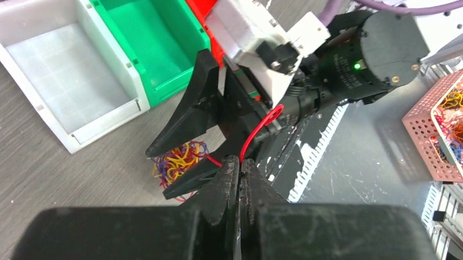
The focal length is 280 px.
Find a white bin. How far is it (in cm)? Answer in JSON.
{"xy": [42, 30], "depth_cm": 37.9}
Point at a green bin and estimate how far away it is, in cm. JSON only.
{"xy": [138, 3], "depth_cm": 45.5}
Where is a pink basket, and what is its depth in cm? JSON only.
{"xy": [421, 124], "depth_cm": 67.1}
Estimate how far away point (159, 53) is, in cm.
45.7
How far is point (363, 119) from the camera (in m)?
0.652
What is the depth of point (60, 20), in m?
0.379
